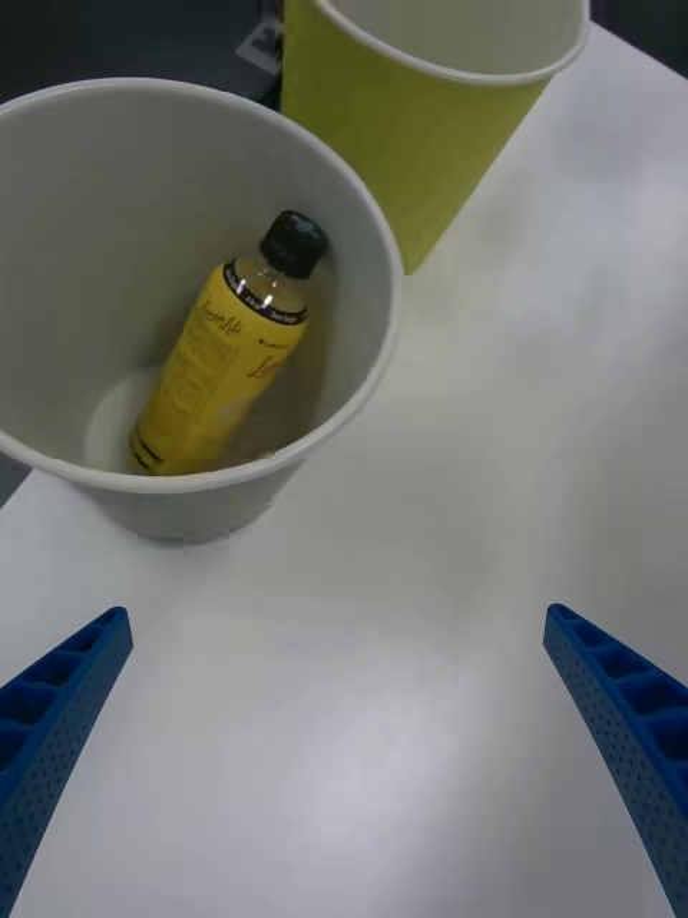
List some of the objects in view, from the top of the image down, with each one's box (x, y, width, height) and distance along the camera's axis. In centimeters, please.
1. yellow-green bucket: [282, 0, 307, 273], 33.3 cm
2. white bucket: [0, 79, 403, 462], 30.9 cm
3. yellow bottle: [129, 211, 198, 264], 30.1 cm

